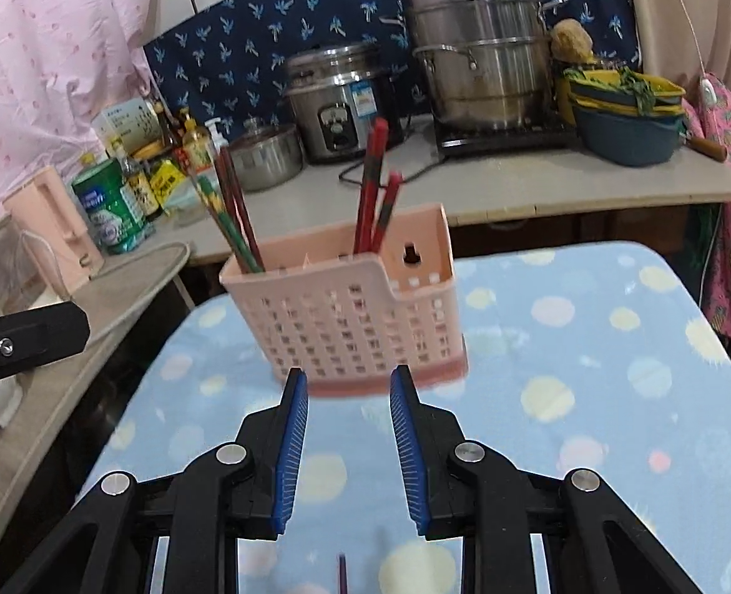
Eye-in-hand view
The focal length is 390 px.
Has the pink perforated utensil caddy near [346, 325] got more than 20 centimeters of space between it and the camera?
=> yes
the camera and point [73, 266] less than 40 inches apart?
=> yes
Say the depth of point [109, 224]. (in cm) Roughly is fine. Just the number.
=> 71
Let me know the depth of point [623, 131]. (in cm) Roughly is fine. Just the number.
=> 50
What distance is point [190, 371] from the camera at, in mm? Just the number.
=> 447
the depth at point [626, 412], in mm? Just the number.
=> 259
